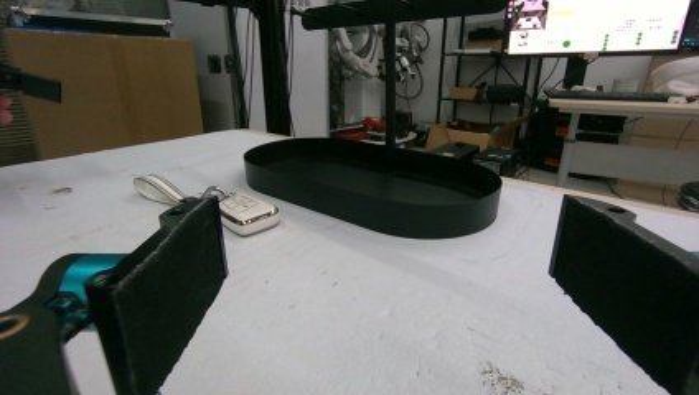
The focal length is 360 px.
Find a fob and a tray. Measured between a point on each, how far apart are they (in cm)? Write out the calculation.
Fob: at (244, 214), depth ≈ 29.4 cm
Tray: at (375, 186), depth ≈ 40.2 cm
Offset across the image ≈ 11.7 cm
Depth offset = 40.2 − 29.4 = 10.8 cm
Straight-line distance = √(offset across the image² + depth offset²) = √(11.7² + 10.8²) = 15.9 cm
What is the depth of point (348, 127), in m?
3.330
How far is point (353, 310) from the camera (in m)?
0.205
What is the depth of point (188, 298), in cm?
7.6
